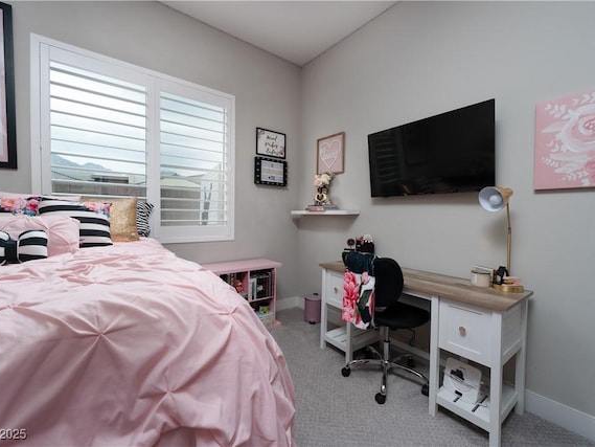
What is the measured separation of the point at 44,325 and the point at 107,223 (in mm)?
1441

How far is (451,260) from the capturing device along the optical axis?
2030 millimetres

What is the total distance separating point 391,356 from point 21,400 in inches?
90.7

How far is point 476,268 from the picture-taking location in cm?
174

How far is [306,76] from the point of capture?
3.39 m

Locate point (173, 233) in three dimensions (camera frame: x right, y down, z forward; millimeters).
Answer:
(-1186, 100, 2669)

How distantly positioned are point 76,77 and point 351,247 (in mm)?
2682

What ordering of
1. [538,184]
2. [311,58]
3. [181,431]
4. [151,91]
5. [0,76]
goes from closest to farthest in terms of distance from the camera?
[181,431], [538,184], [0,76], [151,91], [311,58]

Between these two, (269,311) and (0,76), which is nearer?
(0,76)

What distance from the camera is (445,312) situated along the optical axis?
159 centimetres

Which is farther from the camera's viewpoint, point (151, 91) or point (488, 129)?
point (151, 91)

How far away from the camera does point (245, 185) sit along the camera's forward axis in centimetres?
309

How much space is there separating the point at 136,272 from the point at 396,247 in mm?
1970

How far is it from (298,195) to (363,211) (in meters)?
1.07

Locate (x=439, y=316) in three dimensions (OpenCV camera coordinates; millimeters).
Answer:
(842, 550, 1620)

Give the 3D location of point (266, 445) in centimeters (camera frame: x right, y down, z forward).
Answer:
(-8, 59, 73)

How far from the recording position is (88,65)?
220 centimetres

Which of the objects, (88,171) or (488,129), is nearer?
(488,129)

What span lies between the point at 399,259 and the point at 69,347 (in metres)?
2.23

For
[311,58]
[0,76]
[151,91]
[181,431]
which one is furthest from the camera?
[311,58]

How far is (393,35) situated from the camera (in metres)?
2.41

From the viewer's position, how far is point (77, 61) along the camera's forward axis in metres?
2.17

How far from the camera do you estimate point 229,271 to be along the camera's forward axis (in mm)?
2608
